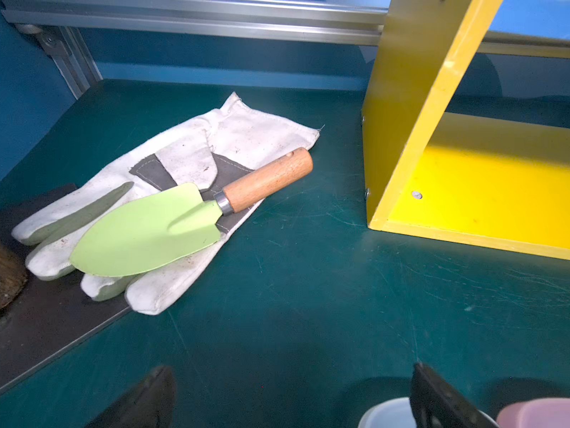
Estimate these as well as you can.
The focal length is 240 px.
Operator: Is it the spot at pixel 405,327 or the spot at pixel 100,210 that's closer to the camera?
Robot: the spot at pixel 405,327
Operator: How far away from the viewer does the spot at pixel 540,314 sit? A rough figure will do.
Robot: 0.17 m
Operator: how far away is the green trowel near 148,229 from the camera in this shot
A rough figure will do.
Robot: 0.19 m
